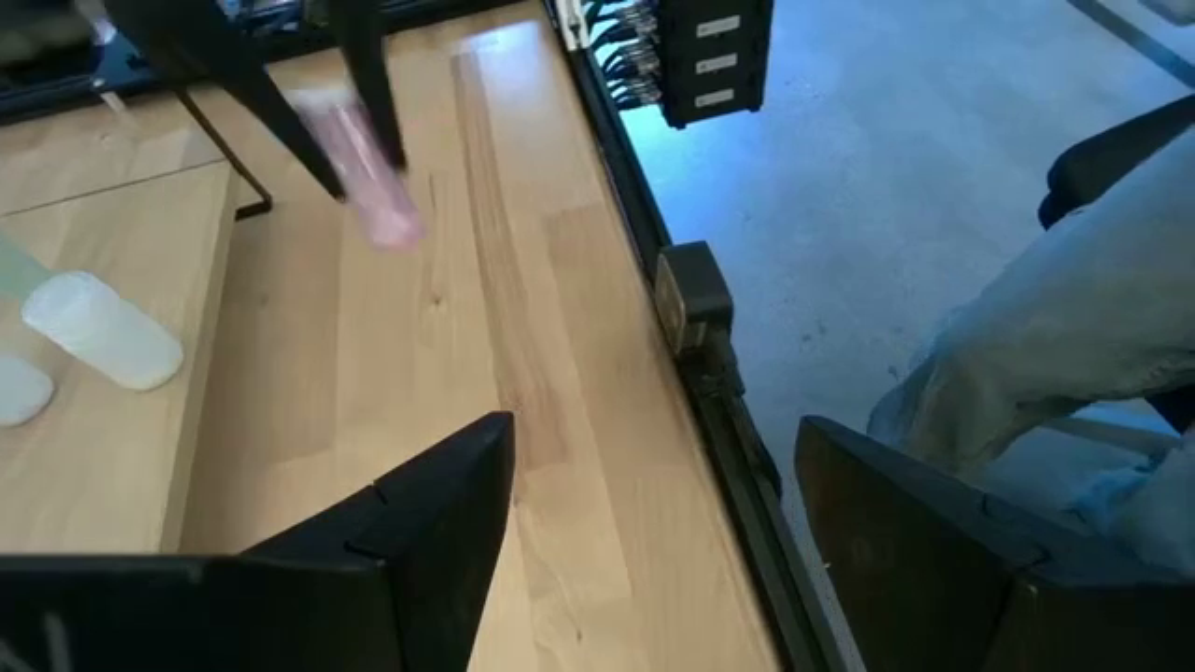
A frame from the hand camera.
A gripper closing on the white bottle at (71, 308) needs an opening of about 1.4 inches.
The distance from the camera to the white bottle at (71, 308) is 10.9 inches.
